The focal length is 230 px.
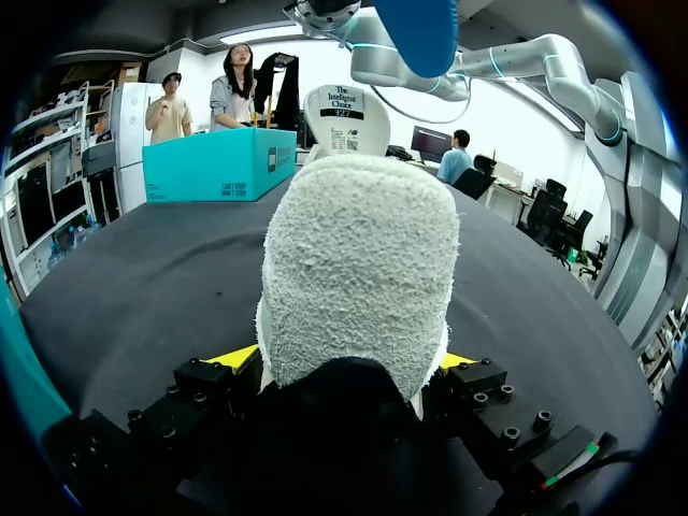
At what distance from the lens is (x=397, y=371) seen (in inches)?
2.43

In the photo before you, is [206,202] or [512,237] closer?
[206,202]

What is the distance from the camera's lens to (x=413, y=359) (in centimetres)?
6.2

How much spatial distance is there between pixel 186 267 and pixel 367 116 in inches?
8.61

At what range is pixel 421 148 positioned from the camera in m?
2.631

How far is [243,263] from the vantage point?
21.3 centimetres

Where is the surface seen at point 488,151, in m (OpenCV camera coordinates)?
(2.271, -1.743, 2.662)

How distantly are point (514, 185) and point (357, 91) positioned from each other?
4175mm

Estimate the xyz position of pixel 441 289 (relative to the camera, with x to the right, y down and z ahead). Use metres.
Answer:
(0.027, 0.007, 0.058)

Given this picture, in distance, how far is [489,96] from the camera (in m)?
2.187

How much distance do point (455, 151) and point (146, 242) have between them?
8.135 feet

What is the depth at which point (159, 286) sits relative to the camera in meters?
0.163

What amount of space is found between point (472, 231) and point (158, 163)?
660 millimetres

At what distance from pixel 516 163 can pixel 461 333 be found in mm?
4171

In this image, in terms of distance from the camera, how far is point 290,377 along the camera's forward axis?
0.208 ft

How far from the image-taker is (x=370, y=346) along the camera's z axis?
0.195 ft

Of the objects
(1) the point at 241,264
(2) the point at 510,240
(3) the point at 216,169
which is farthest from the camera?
(2) the point at 510,240

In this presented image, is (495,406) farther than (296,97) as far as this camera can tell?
No

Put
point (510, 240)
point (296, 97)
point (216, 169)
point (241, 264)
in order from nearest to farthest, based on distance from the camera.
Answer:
point (241, 264) → point (216, 169) → point (510, 240) → point (296, 97)

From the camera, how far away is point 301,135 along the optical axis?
2354 millimetres

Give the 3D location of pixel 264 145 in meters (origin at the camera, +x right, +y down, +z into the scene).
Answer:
(-0.151, -0.231, 0.384)

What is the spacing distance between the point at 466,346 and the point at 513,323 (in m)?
0.078
